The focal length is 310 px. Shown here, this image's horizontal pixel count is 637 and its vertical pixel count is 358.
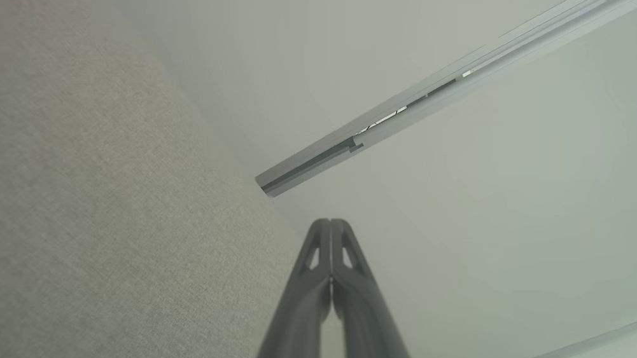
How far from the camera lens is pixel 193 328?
0.210m

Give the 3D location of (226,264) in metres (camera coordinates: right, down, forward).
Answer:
(-0.081, 0.077, 0.278)

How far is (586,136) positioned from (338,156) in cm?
56.9

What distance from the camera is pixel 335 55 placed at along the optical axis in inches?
24.89

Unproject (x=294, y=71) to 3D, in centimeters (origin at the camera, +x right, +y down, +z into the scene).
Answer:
(-4.5, -21.4, 64.7)

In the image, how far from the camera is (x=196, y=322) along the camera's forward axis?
8.50 inches

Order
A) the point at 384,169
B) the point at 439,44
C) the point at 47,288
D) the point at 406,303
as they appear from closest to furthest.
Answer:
1. the point at 47,288
2. the point at 439,44
3. the point at 384,169
4. the point at 406,303

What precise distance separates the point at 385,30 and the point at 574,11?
1.186 feet

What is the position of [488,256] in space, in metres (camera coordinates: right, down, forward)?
(0.473, 0.215, 0.823)

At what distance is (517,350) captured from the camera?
97.0 cm

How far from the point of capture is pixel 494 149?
2.307ft

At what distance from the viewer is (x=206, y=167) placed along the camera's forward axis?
0.340m

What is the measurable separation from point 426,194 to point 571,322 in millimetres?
714

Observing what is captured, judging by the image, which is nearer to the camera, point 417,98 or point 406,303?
point 417,98

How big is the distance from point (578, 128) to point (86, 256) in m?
0.885

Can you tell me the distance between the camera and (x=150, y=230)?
225 millimetres

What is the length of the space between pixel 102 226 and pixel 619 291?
1277 mm

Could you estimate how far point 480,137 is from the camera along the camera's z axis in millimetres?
694

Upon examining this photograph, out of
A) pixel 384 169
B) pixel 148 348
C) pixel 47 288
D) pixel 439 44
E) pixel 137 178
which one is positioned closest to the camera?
pixel 47 288

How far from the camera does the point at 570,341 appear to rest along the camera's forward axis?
942 millimetres

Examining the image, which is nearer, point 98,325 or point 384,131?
point 98,325

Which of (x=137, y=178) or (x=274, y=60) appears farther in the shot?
(x=274, y=60)

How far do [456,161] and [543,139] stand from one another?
19.8 cm
